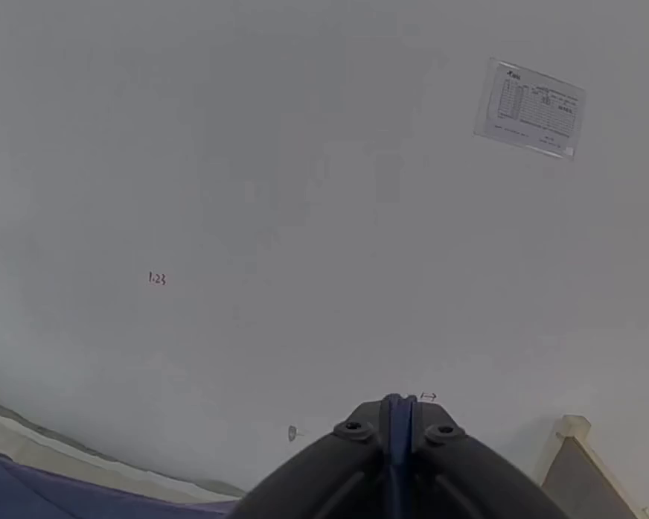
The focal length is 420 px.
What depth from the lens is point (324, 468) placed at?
0.08 meters

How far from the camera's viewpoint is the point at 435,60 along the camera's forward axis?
0.73 m

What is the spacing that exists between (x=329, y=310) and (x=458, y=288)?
10.38 inches

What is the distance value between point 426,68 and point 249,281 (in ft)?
1.76

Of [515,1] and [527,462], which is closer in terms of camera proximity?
[515,1]

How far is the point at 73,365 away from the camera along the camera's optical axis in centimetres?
89.9

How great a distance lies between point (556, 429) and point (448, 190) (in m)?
0.62

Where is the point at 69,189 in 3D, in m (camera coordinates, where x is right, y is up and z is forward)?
(-0.559, 0.138, 0.818)

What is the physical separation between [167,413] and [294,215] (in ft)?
1.78

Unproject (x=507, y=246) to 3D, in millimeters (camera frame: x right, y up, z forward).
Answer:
(368, 24, 797)

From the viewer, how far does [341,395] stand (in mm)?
878

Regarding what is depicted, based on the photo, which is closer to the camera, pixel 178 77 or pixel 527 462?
pixel 178 77

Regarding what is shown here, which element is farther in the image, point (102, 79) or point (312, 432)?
point (312, 432)

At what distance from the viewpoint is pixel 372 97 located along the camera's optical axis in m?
0.75

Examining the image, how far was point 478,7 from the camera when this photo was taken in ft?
2.30

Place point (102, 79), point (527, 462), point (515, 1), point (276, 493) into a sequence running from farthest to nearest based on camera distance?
1. point (527, 462)
2. point (102, 79)
3. point (515, 1)
4. point (276, 493)

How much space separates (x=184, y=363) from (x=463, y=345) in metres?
0.59

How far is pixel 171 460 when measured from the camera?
93.1cm

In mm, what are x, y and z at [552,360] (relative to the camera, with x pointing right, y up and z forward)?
(503, -237, 841)

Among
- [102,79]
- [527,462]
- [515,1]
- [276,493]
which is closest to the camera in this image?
[276,493]

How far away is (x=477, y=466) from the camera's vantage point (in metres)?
0.07

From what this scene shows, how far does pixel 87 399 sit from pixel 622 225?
1.31 meters

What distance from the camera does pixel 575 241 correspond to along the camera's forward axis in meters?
0.79
